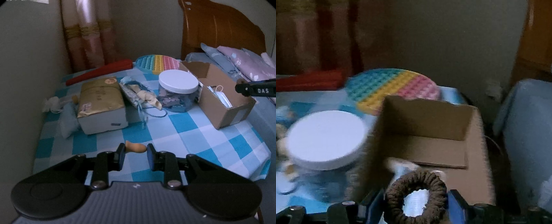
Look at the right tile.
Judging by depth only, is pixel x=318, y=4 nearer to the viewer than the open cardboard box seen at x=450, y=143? Nope.
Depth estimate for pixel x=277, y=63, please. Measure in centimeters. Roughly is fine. 68
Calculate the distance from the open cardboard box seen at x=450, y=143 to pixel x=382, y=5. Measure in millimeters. 807
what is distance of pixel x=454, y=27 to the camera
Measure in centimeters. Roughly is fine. 108
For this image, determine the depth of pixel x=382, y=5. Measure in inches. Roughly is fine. 38
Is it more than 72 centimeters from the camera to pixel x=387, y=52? Yep.
